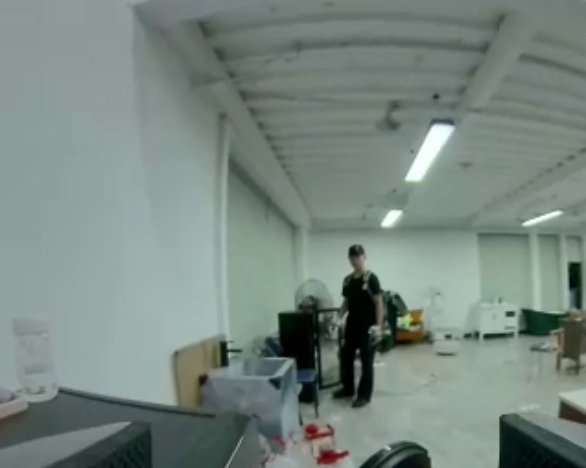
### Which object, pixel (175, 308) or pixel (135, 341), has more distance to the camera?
pixel (175, 308)

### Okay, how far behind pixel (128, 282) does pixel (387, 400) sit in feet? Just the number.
4.7

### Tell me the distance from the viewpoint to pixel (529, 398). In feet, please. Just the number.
6.6

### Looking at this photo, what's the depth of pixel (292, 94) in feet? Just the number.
7.7

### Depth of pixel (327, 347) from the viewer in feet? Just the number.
11.6

